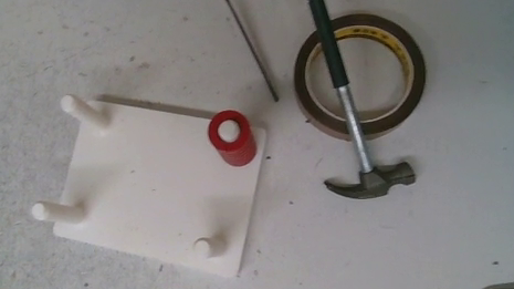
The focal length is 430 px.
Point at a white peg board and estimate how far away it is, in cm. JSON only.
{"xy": [150, 184], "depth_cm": 35.2}
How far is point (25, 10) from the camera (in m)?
0.415
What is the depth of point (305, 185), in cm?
34.4
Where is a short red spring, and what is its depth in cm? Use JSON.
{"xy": [230, 137], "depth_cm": 29.0}
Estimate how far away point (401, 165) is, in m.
0.327
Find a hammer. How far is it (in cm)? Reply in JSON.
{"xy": [350, 116], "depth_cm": 31.4}
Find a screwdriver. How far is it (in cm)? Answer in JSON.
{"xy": [229, 8], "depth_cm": 38.1}
